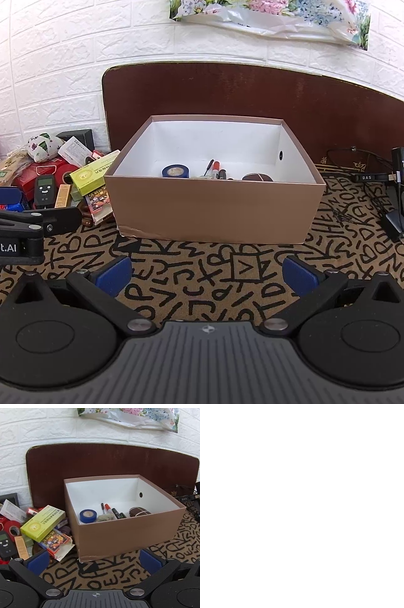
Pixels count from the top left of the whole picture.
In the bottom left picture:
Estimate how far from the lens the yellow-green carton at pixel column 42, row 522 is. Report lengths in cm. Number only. 35.9
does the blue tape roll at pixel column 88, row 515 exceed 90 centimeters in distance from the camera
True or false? False
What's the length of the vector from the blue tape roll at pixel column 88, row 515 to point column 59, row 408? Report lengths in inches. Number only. 15.3
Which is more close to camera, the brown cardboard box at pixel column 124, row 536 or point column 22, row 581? point column 22, row 581
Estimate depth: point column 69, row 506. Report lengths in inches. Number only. 15.6
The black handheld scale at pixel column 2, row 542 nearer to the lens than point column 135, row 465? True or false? True
